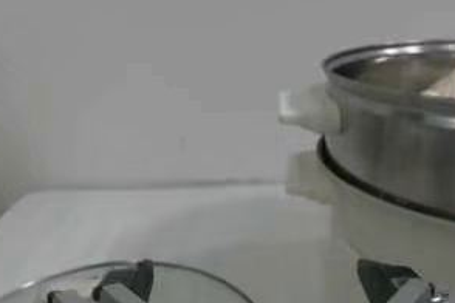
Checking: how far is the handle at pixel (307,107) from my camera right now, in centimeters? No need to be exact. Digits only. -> 38
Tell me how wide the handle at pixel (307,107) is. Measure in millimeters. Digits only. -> 43
